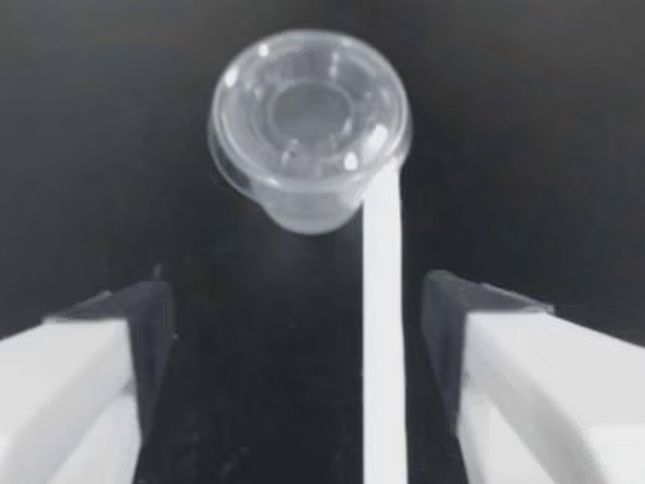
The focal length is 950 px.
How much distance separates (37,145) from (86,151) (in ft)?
0.041

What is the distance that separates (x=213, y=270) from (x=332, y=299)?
0.029 metres

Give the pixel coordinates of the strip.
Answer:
[383,390]

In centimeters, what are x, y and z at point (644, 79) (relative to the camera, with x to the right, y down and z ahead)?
(8.2, -4.2, 24.2)

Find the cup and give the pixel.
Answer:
(308, 125)

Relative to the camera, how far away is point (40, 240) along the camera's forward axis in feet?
0.732

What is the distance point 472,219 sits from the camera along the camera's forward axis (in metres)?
0.224

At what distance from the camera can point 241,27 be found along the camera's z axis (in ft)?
0.830

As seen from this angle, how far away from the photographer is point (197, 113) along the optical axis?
24.1 centimetres

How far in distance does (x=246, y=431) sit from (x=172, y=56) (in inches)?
4.12

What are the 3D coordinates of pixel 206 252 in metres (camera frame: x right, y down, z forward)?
(-0.027, 0.002, 0.222)

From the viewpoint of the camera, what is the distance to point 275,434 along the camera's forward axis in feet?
0.660

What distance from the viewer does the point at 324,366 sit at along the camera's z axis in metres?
0.208

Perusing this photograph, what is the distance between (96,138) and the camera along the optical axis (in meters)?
0.238

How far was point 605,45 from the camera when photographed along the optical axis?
0.248 m

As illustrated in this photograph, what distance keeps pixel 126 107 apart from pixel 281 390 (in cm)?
8.7
